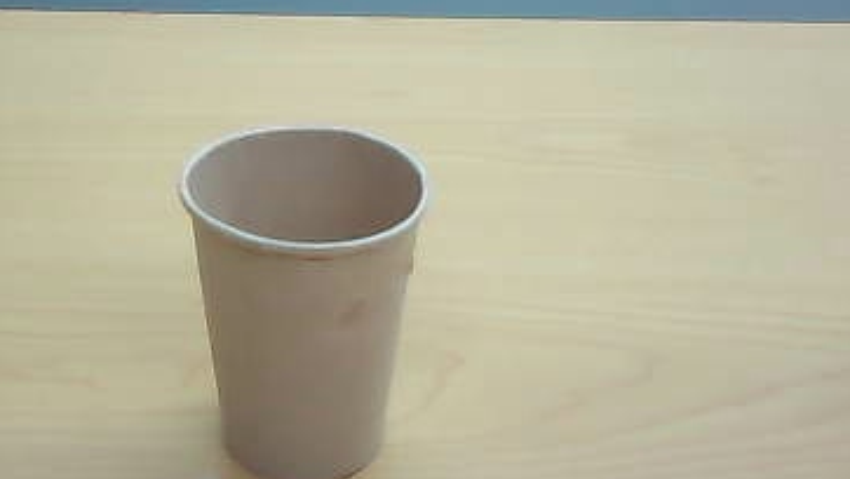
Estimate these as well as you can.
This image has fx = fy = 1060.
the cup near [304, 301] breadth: 6 centimetres
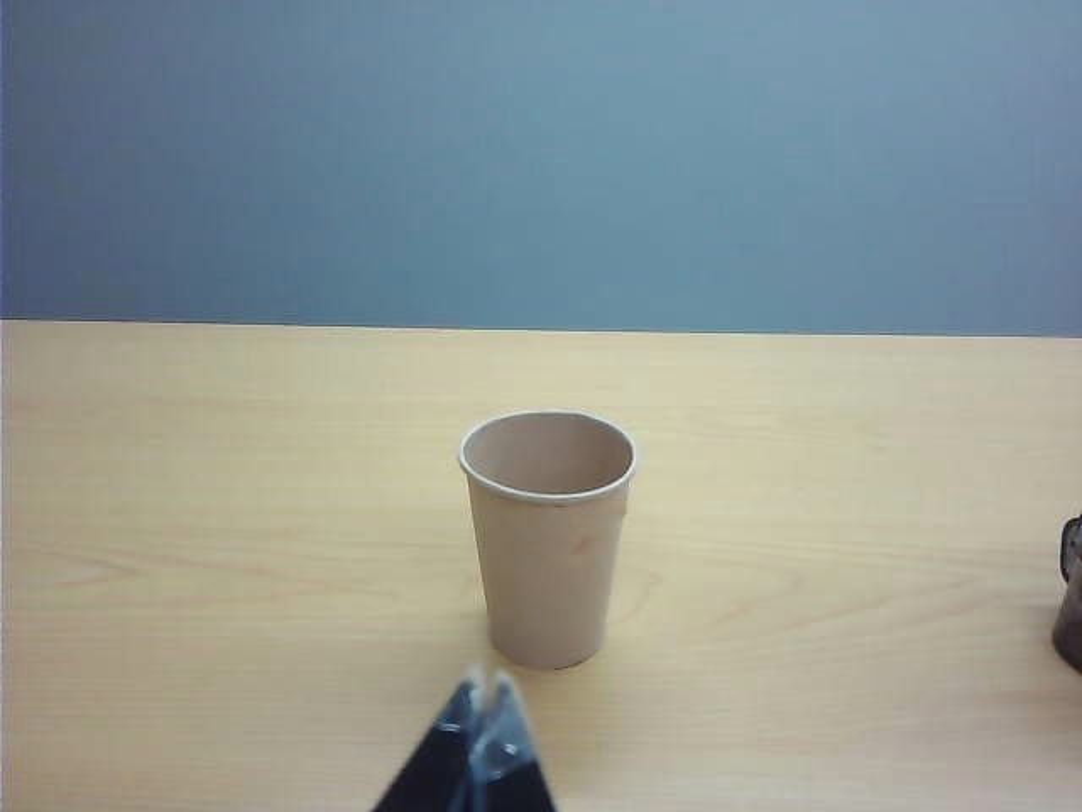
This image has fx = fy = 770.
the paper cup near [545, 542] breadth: 6 centimetres
